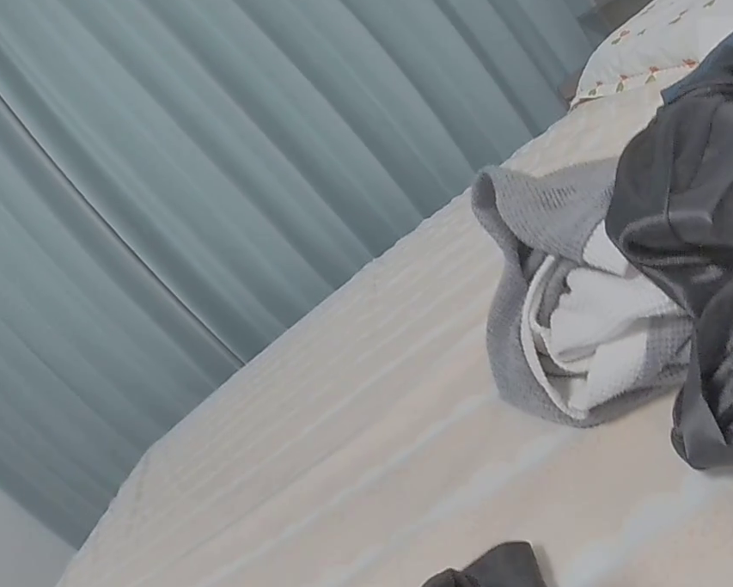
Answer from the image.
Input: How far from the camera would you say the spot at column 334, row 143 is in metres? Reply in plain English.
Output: Approximately 1.31 m.
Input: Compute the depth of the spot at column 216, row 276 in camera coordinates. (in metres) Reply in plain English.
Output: It's about 1.45 m away.
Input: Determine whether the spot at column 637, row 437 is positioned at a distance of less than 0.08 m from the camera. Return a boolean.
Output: False
